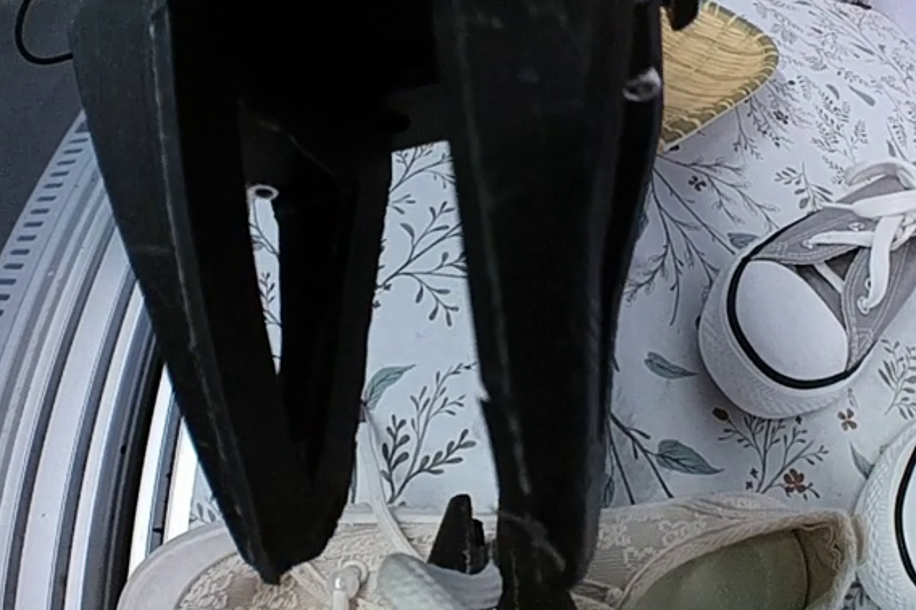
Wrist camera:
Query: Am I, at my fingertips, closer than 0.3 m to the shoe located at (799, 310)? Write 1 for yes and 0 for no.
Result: 1
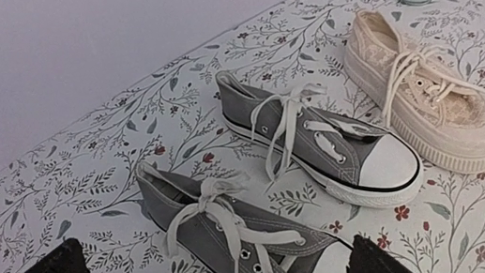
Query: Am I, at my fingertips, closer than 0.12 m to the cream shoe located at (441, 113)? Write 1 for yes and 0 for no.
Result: 0
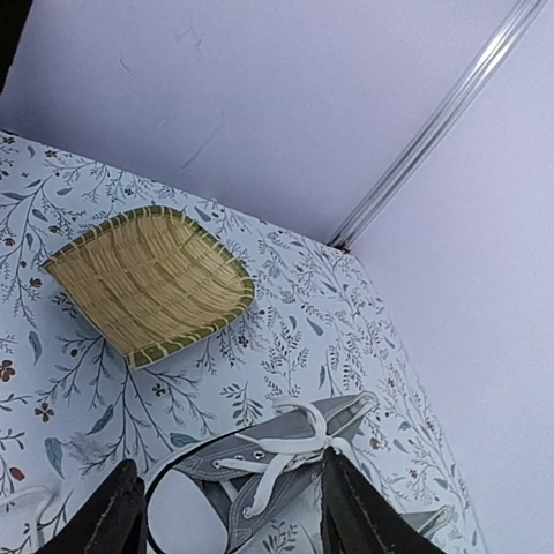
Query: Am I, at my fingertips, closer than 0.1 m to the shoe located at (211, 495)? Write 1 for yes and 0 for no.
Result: 0
